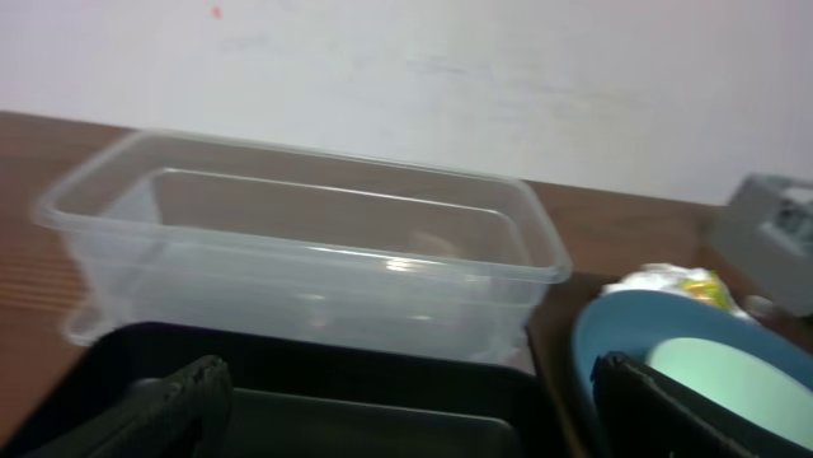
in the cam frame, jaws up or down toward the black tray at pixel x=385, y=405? down
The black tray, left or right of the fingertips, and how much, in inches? left 0.6 inches
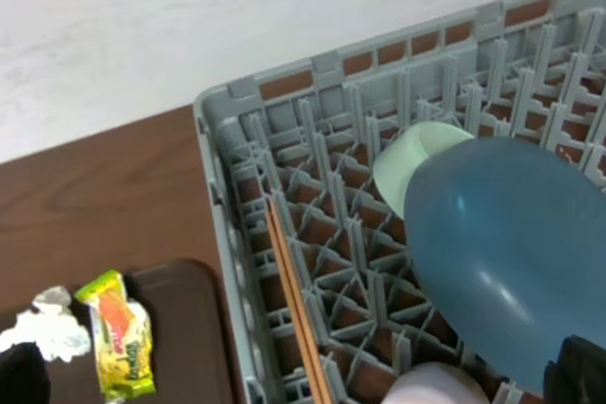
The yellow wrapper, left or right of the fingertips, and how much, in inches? left 6.4 inches
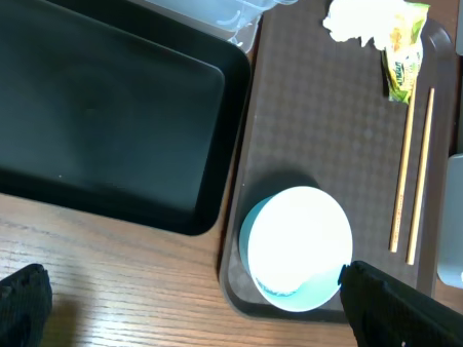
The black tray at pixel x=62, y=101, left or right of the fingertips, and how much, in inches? left 4.7 inches
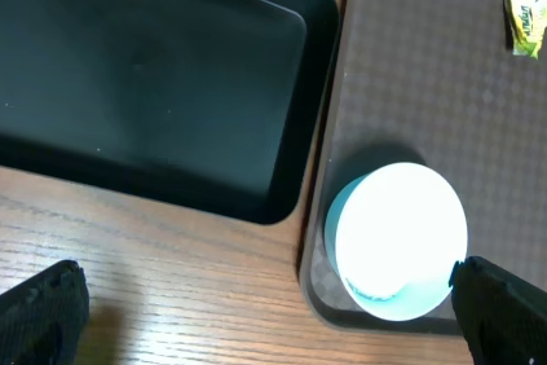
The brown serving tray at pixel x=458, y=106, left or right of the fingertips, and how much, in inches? right 7.3 inches
